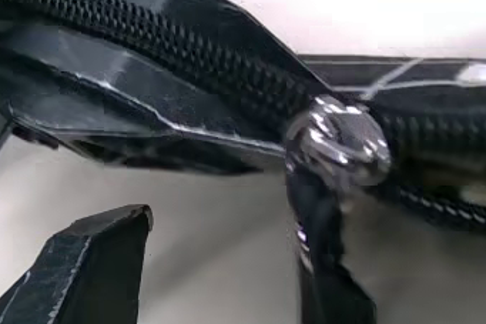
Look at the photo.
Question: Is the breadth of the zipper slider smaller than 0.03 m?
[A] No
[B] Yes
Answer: B

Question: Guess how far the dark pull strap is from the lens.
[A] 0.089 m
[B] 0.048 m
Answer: A

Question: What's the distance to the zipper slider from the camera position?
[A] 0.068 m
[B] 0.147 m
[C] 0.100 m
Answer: A

